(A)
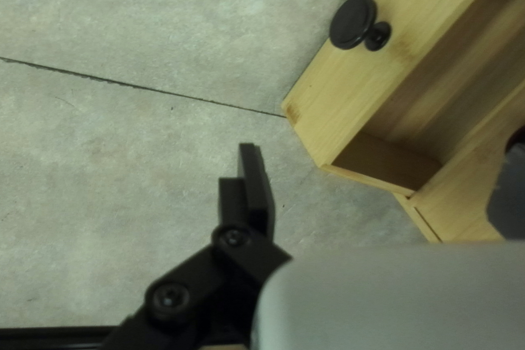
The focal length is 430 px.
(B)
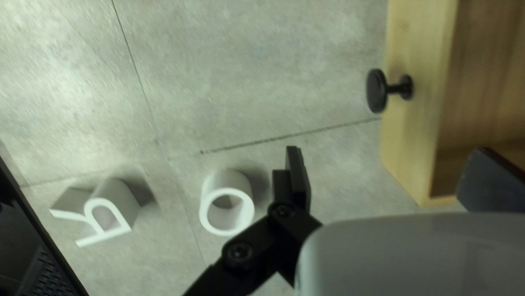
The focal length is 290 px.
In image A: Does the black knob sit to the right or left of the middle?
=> Right
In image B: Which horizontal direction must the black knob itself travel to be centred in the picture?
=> Left
